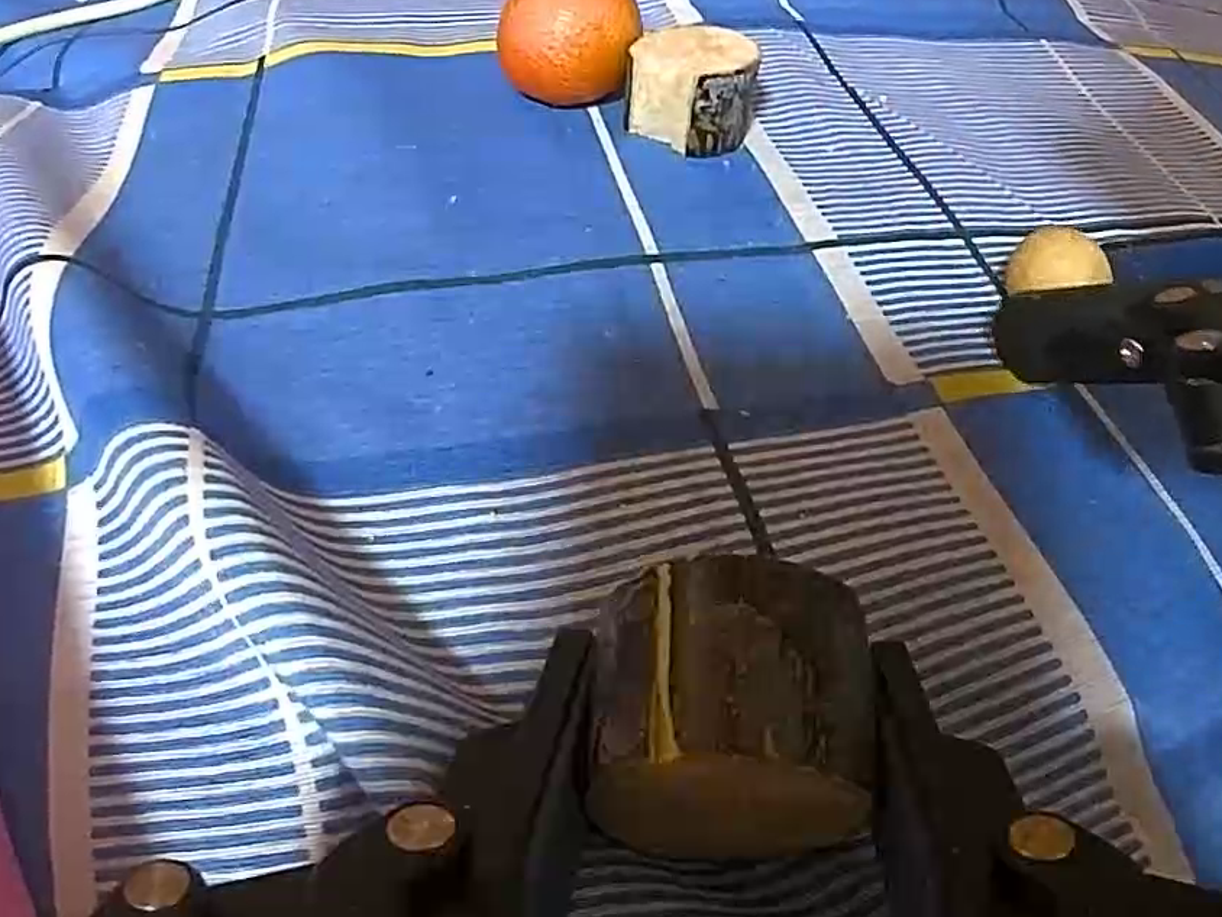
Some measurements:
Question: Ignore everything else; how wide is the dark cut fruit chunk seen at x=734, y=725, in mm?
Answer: I'd say 31mm.

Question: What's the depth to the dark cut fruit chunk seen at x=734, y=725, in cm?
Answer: It's roughly 8.6cm from the lens.

